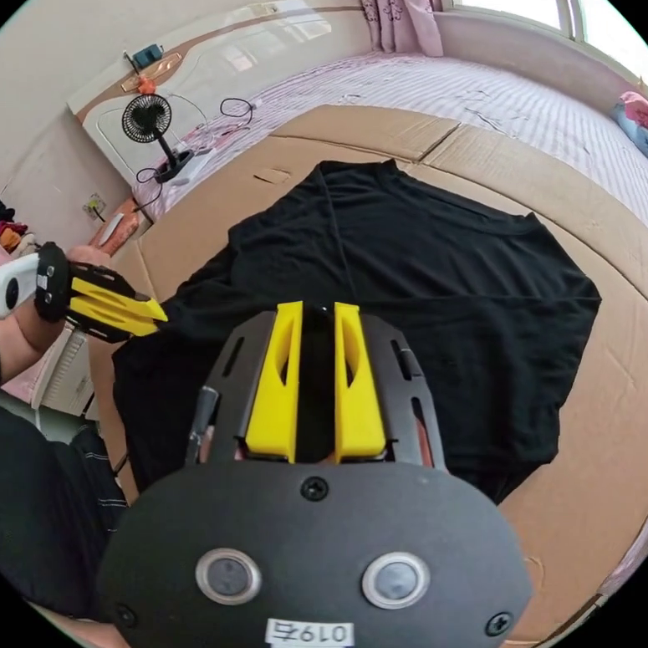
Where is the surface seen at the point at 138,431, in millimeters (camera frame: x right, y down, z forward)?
(-289, 175, 280)

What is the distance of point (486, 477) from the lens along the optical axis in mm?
165

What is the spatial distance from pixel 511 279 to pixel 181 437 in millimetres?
478

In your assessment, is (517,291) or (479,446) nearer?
(479,446)

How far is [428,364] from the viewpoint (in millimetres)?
229

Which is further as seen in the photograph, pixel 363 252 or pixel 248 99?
pixel 248 99

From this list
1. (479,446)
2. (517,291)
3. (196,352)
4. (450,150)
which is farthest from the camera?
(450,150)

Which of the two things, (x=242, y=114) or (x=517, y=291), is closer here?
(x=517, y=291)

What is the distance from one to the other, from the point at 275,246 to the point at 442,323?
10.48 inches

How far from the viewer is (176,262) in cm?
42.9

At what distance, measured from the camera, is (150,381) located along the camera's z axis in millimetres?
306

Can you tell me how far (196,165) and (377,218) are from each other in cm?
77.8

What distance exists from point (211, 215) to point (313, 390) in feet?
1.539

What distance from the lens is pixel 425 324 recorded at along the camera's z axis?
24.7 centimetres

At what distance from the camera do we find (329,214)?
0.355m

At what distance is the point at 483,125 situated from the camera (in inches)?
17.93

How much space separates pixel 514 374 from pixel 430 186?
32.5cm

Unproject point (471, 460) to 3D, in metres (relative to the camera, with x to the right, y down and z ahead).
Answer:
(0.139, 0.130, 0.177)

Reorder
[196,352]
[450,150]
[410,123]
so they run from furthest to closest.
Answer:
[410,123] → [450,150] → [196,352]

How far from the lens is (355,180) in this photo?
38.9 cm

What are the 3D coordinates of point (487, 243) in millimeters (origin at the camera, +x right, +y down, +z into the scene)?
(229, -107, 271)

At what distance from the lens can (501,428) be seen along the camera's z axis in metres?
0.177

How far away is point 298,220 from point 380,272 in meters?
0.177
